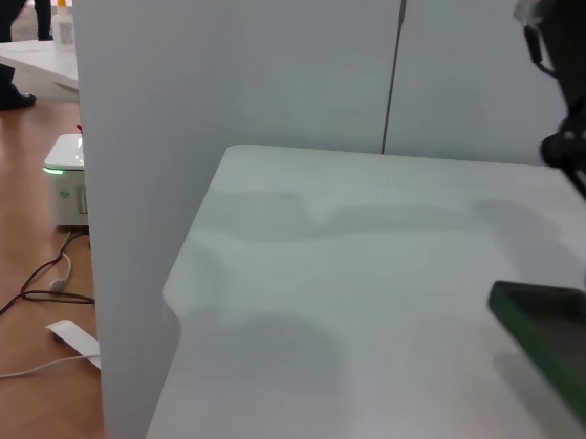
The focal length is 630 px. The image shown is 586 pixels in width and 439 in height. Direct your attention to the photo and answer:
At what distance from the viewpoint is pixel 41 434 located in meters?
1.268

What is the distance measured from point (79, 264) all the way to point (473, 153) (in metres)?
1.429

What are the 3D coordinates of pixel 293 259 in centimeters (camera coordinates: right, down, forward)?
(0.0, 3.2, 51.0)

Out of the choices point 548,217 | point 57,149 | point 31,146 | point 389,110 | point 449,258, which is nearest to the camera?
point 449,258

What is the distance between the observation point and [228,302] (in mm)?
439

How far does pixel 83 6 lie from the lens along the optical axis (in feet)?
2.378

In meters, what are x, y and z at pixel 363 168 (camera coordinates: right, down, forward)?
(0.082, -0.060, 0.742)

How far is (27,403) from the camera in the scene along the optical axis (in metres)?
1.343

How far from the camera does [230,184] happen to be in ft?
2.124

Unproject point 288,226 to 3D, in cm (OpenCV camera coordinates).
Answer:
(-0.4, 0.7, 56.8)

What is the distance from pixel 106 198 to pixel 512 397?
61.4cm

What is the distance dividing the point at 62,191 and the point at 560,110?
5.539ft

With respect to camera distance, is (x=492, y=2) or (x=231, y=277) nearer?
(x=231, y=277)

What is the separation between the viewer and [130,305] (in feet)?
3.039

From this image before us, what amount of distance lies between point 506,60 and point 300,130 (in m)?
0.255

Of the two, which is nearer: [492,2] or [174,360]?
[174,360]

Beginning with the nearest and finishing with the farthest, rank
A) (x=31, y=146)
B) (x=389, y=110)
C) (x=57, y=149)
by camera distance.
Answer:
(x=389, y=110), (x=57, y=149), (x=31, y=146)

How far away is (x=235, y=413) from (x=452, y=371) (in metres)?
0.141

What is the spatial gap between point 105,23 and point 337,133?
297 mm

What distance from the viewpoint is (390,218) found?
0.611m

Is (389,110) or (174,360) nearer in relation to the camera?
(174,360)

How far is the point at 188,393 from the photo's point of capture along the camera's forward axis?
1.148 feet

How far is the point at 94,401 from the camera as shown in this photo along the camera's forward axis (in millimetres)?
1365
